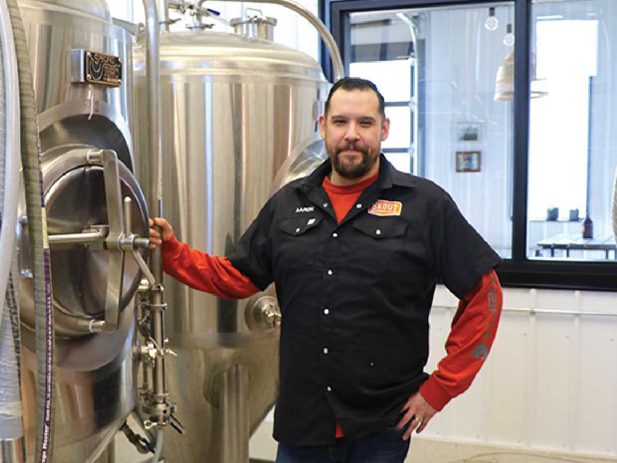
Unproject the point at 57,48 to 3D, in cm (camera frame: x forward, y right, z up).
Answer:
(139, -44, 32)

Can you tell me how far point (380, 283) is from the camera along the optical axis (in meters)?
1.85

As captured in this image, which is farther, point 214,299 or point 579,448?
point 579,448

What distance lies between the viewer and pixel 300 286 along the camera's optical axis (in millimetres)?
1898

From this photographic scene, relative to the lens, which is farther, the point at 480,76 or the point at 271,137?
the point at 480,76

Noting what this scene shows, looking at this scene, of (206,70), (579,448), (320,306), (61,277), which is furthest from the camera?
(579,448)

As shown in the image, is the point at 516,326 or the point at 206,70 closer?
the point at 206,70

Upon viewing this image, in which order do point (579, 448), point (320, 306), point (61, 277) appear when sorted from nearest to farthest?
point (61, 277) → point (320, 306) → point (579, 448)

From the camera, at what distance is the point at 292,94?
2323mm

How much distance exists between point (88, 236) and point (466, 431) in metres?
2.85

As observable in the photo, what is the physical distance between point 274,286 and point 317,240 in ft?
1.61

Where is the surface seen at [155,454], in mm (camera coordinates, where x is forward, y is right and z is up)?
(1816, -346, -503)

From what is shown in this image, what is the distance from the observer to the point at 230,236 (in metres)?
2.25

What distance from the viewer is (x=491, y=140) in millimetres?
4096

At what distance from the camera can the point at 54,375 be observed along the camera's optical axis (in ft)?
4.22

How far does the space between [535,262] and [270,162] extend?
1908mm

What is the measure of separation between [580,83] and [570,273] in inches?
39.4

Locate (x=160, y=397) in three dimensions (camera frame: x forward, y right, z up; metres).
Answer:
(1.81, -0.33, -0.37)

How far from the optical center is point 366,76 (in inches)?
168

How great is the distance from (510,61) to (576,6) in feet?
1.41

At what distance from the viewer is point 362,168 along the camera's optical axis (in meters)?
1.90

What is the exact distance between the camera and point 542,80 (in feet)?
12.9

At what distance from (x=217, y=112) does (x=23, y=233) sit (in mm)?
1002
